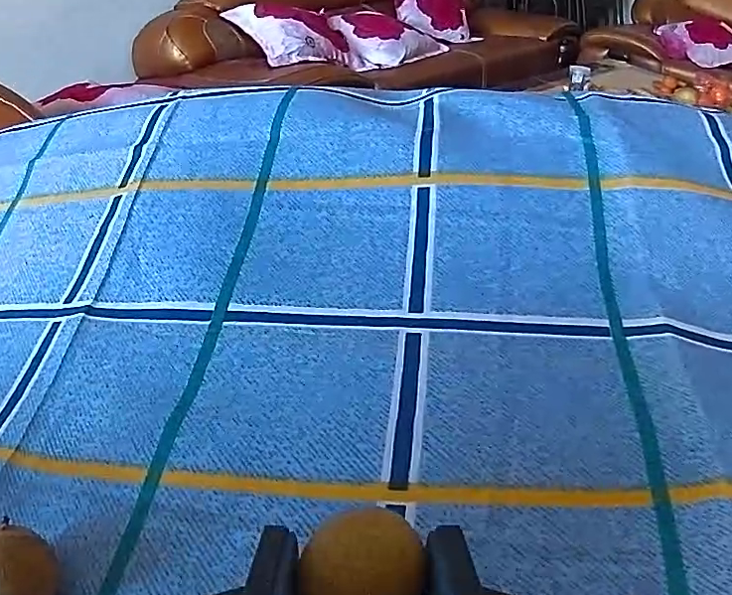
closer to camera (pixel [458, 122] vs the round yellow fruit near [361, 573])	the round yellow fruit near [361, 573]
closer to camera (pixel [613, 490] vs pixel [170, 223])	pixel [613, 490]
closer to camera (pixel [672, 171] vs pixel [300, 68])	pixel [672, 171]
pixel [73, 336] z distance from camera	0.23 m
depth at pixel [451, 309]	0.23 m
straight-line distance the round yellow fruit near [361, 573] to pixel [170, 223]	0.22 m
